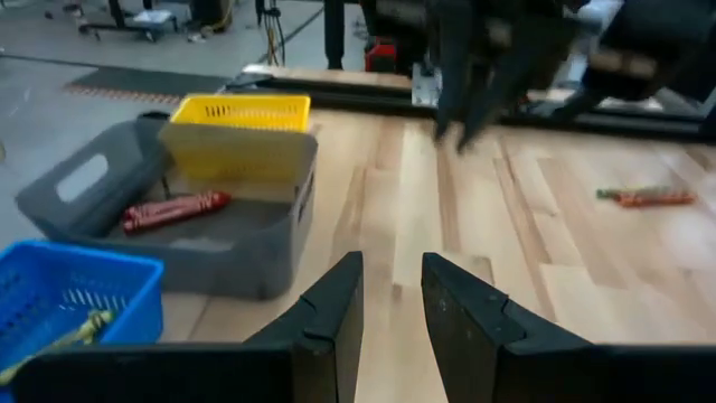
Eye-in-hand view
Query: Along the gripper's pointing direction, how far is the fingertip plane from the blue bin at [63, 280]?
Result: The blue bin at [63, 280] is 12.7 cm ahead.
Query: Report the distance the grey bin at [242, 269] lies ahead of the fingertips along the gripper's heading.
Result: The grey bin at [242, 269]: 13.2 cm.
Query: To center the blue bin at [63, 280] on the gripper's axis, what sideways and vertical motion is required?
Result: It's 22.5 cm left and 8.4 cm down in the gripper's frame.
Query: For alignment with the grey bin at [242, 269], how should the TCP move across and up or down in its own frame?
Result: Translate 9.6 cm left and 7.7 cm down.
